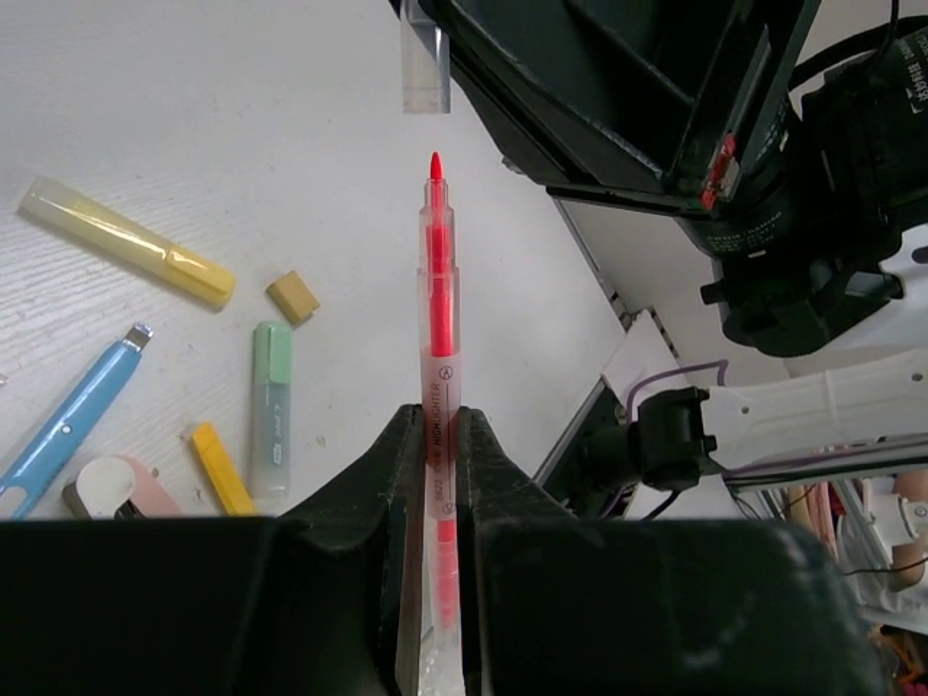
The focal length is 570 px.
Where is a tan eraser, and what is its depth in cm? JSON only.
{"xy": [287, 290], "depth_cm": 40.0}
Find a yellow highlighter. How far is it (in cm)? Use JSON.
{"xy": [50, 202], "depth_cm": 31.4}
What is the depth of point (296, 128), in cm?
46.1
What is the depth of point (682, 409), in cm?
51.0
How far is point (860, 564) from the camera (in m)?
1.230
